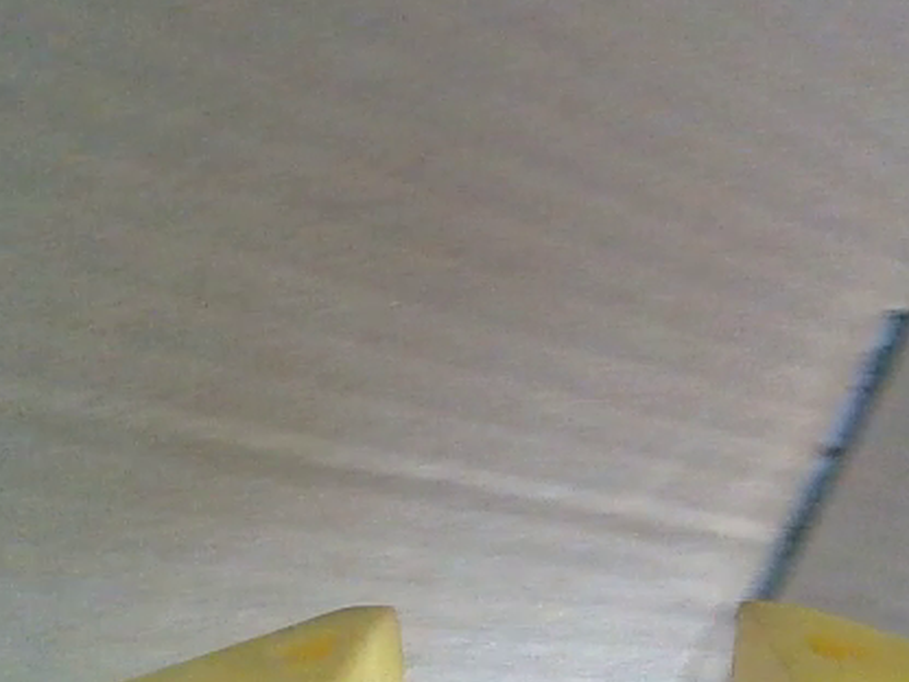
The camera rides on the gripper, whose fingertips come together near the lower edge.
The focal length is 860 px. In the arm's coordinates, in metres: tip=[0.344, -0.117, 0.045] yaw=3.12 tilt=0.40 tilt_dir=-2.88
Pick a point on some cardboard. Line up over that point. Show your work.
Cardboard: pixel (390, 197)
Going straight down, the gripper lands at: (481, 512)
Error right in the picture ≈ -0.010 m
Error up in the picture ≈ 0.046 m
Picture right, in the arm's axes = (cos(yaw), sin(yaw)) = (cos(3.12), sin(3.12)) = (-1.000, 0.022)
Picture up, in the arm's axes = (-sin(yaw), cos(yaw)) = (-0.022, -1.000)
Move = error right * picture right + error up * picture up = -0.010 * (-1.000, 0.022) + 0.046 * (-0.022, -1.000) = (0.009, -0.046) m
Target = tip + move = (0.344, -0.117) + (0.009, -0.046) = (0.353, -0.163) m
Distance to move = sqrt(0.009^2 + (-0.046)^2) = 0.047 m
Lined up to begin with (within 0.02 m)? 0.047 >= 0.02, so no
